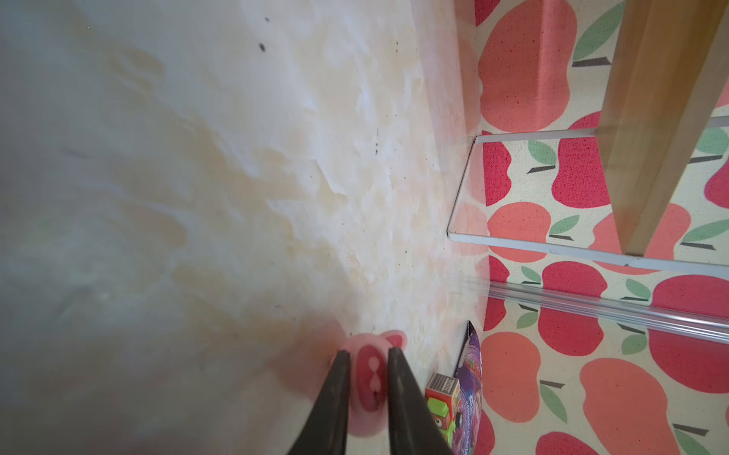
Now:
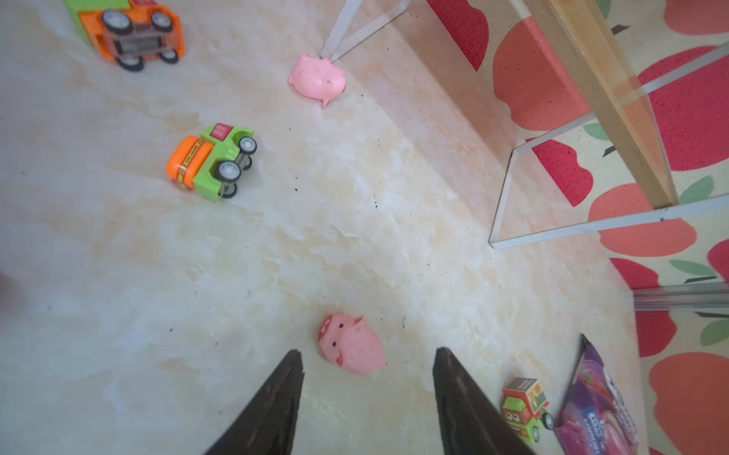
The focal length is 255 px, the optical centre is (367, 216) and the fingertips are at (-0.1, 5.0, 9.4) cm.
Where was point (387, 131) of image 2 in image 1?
[408, 39]
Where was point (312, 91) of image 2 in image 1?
out of view
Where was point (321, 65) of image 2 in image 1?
out of view
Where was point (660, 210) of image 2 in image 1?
[631, 257]
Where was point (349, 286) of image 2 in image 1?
[322, 281]
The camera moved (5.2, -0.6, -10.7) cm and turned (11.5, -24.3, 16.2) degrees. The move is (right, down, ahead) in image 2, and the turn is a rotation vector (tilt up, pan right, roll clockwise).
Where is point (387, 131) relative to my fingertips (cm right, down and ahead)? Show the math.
In image 1: (408, 39)
Lens distortion: small
Corrected for the turn = (408, 39) rotated by (-11.5, 24.3, -16.2) degrees = (472, 71)
Disparity in x = 472 − 387 = 85 px
Pixels from centre = 472 − 367 = 105 px
Depth = (focal length × move right − pixels from centre × move ahead) / disparity = (255 × 5.2 − 105 × (-10.7)) / 85 = (1326 − (-1123.5)) / 85 = 2449.5 / 85 = 28.8 cm
Right of the camera ≈ 2.3 cm
Down from the camera ≈ -9.0 cm
Offset = (right, down, depth) − fingertips = (2.3, -9.0, 28.8) − (-0.1, 5.0, 9.4) = (2.4, -14.0, 19.4) cm
Would the fingertips close on that exact spot? no
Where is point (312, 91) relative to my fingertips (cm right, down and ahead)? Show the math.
In image 1: out of view, so can't triangulate
Depth ≈ 22.3 cm
Right of the camera ≈ -4.8 cm
Down from the camera ≈ -10.3 cm
Offset = (right, down, depth) − fingertips = (-4.8, -10.3, 22.3) − (-0.1, 5.0, 9.4) = (-4.7, -15.3, 12.9) cm
Would the fingertips close on that exact spot? no
